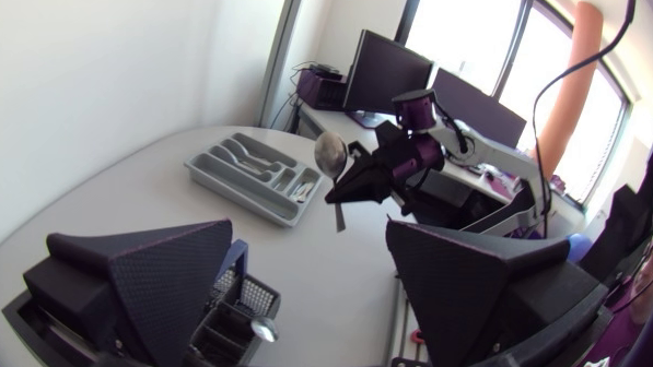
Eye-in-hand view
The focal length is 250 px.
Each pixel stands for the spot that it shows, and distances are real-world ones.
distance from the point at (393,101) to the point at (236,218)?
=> 0.465 m
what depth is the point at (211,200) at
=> 0.617 m
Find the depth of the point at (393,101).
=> 0.355 m
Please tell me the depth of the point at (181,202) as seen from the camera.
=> 0.569 m
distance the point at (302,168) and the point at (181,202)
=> 0.400 m
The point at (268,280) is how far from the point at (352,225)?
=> 0.317 m
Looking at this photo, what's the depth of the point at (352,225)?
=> 0.726 m
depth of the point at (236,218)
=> 0.599 m
